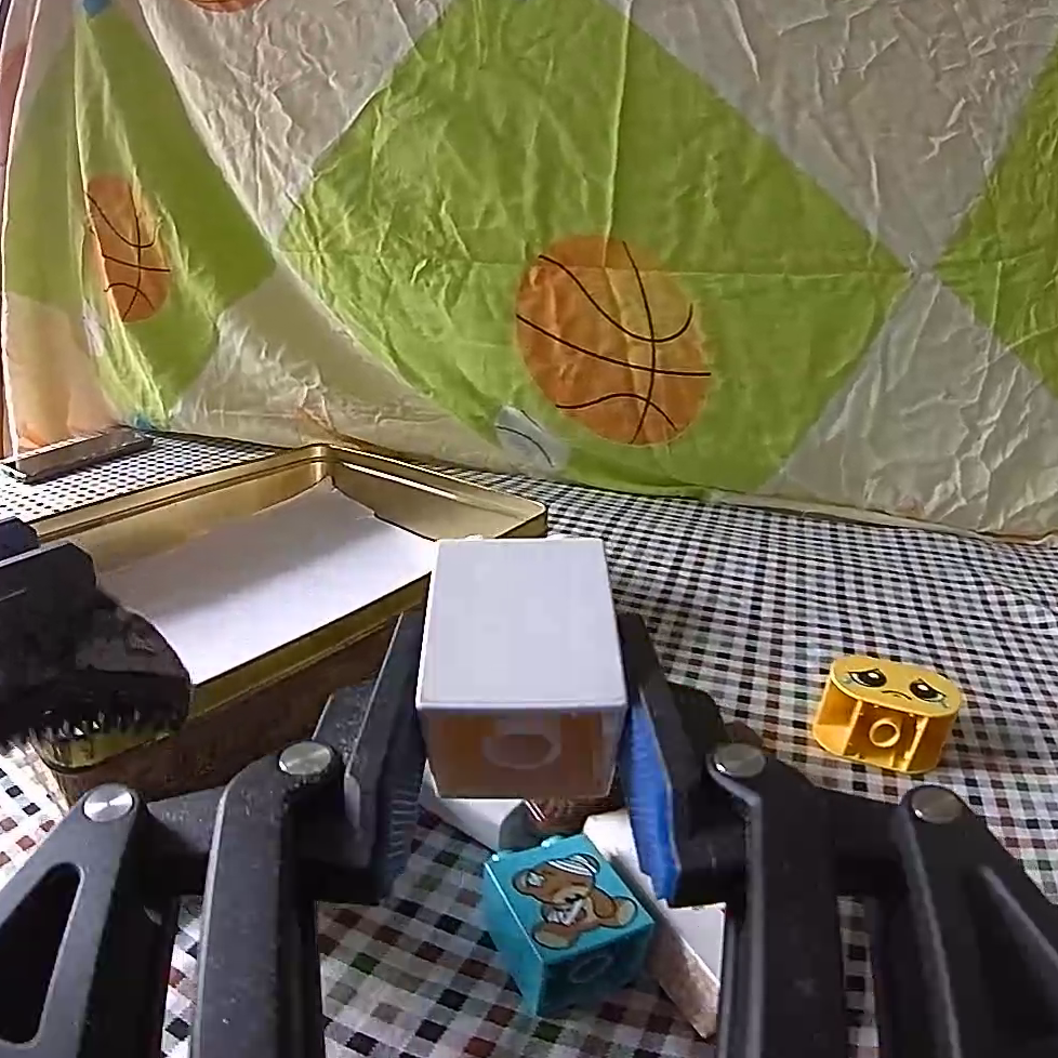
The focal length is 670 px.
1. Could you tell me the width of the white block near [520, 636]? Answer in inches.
approximately 1.2 in
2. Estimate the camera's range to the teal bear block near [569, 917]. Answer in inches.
approximately 5.3 in
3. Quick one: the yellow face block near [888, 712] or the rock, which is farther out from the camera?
the yellow face block
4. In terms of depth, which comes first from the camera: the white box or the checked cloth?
the white box
